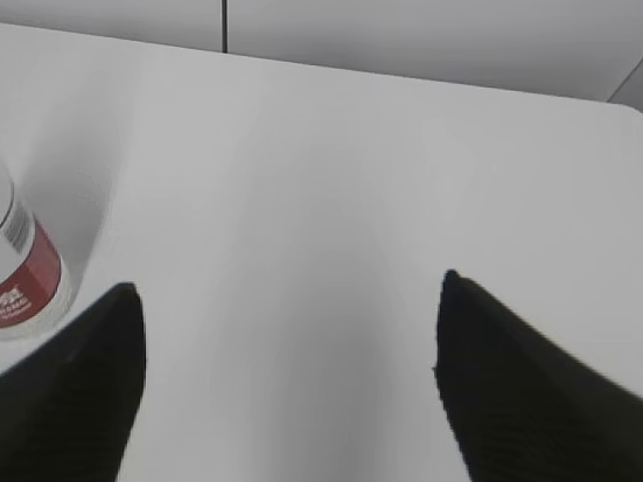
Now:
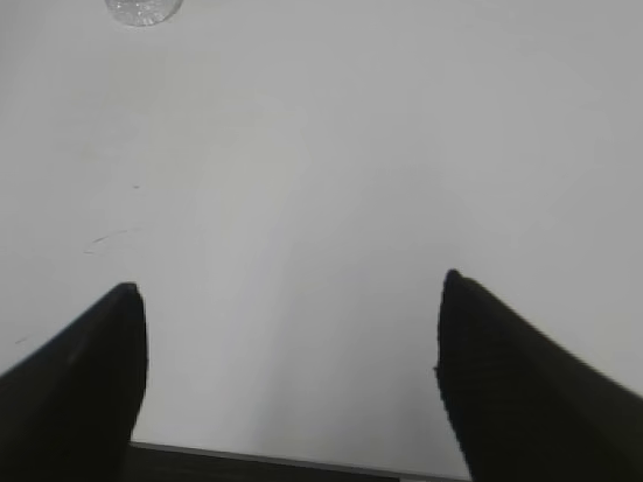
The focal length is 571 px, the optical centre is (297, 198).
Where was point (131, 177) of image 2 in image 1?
out of view
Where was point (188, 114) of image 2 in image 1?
out of view
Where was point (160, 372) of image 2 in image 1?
out of view
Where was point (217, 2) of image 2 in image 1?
hidden
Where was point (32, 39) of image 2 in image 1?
out of view
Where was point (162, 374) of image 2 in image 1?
out of view
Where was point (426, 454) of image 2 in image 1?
out of view
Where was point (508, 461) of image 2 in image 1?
on the gripper
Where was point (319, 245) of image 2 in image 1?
out of view
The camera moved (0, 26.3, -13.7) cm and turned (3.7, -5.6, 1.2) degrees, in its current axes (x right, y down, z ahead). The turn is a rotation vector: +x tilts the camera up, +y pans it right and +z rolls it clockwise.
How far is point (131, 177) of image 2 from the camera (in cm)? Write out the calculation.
Match in image 1: out of view, so can't triangulate
Depth by eye ≈ 40.4 cm
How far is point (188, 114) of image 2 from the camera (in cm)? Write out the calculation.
Match in image 1: out of view, so can't triangulate
Depth by eye ≈ 43.8 cm
